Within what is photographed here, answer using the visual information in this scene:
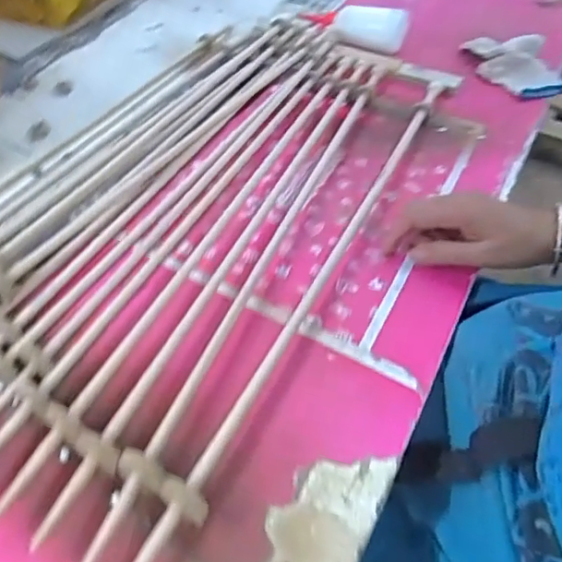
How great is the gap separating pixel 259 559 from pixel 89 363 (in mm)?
201

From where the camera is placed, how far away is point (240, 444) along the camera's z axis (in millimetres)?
443

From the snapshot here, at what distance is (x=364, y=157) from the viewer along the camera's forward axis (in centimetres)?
66.8

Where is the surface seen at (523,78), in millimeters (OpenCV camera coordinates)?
(310, -270, 761)

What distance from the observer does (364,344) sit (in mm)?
510

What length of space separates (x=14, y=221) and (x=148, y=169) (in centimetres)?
16.2

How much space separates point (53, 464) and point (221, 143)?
40.4 cm

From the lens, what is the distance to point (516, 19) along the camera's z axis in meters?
0.92

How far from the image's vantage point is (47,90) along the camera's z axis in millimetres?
714

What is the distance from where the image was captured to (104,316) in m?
0.49

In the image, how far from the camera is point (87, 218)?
21.74 inches

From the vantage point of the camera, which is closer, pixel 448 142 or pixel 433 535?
pixel 433 535

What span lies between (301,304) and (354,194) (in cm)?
17.3

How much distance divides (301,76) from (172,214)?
301 mm

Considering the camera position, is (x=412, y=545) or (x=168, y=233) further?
(x=168, y=233)

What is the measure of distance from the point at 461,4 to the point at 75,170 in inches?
27.84

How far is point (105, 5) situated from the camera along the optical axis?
865 millimetres

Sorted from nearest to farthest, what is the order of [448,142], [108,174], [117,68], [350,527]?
[350,527] < [108,174] < [448,142] < [117,68]

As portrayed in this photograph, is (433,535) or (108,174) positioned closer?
(433,535)

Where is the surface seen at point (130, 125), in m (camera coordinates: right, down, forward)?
(-0.194, -0.201, 0.663)

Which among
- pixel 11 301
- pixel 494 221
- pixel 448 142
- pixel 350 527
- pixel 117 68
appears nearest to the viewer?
pixel 350 527

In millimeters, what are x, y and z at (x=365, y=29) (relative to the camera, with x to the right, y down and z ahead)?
(120, -370, 794)

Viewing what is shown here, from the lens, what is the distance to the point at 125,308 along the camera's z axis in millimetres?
508
